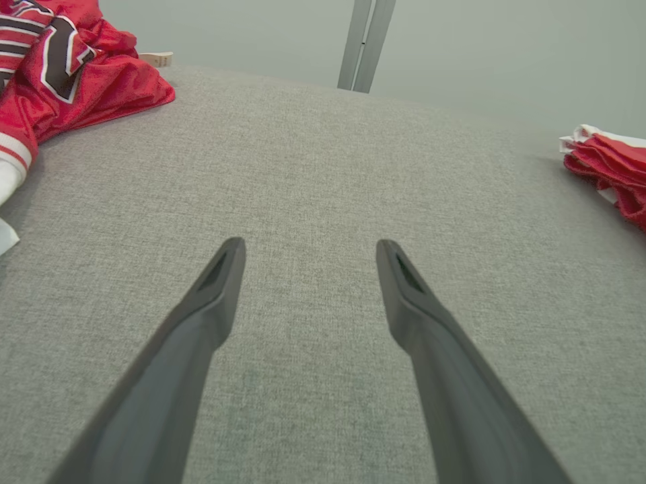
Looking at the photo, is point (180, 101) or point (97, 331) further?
point (180, 101)

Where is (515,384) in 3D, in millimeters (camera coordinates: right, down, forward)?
(94, 70, 167)

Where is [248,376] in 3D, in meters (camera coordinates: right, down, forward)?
(-0.033, 0.060, 0.144)

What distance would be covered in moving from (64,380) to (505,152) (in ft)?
1.262

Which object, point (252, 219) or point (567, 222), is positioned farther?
point (567, 222)

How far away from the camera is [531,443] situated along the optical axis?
0.056 metres

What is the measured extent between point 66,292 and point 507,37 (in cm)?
84.6

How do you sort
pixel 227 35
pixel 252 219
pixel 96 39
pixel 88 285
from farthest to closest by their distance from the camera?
pixel 227 35 → pixel 96 39 → pixel 252 219 → pixel 88 285

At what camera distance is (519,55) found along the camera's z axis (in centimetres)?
69.1

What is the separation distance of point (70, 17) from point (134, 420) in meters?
0.293

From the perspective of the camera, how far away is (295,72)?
0.689 meters

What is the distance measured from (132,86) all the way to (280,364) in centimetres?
24.2

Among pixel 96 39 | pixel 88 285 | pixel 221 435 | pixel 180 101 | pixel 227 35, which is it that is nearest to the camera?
pixel 221 435

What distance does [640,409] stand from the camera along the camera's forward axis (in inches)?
6.79

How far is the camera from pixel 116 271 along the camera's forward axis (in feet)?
0.526

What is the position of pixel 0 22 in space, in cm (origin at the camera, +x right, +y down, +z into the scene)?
(-20.3, -13.9, 17.5)

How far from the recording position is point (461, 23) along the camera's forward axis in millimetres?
643

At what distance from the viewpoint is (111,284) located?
156mm

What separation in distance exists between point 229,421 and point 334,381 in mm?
49

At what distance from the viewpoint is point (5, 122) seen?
18.5 centimetres

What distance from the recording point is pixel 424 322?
0.077 m

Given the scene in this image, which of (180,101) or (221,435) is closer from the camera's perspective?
(221,435)
